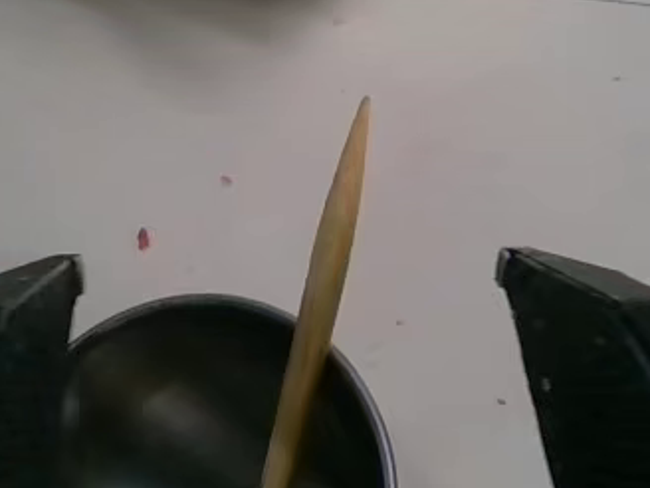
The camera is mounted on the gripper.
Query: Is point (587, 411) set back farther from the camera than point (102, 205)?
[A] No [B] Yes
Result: [A] No
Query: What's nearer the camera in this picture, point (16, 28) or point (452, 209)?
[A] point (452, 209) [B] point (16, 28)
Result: [A] point (452, 209)
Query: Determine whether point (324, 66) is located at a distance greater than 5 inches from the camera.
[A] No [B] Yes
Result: [B] Yes
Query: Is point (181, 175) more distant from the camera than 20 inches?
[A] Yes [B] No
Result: [B] No
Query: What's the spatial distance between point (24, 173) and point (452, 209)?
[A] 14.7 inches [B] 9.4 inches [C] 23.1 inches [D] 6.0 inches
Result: [D] 6.0 inches
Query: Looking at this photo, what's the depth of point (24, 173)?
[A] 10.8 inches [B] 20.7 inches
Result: [A] 10.8 inches
